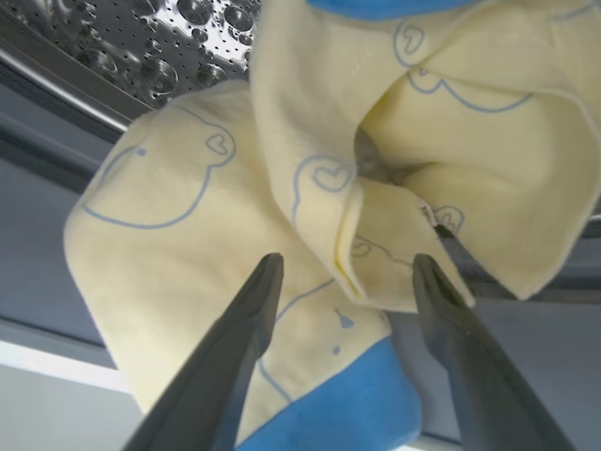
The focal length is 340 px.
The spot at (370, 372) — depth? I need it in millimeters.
109 millimeters
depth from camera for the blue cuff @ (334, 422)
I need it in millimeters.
106 millimeters
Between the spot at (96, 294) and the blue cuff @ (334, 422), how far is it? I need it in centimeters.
8.7 centimeters
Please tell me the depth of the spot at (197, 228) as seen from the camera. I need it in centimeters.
12.6 centimeters
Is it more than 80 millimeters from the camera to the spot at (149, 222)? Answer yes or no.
Yes
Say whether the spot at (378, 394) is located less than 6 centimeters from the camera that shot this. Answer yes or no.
No
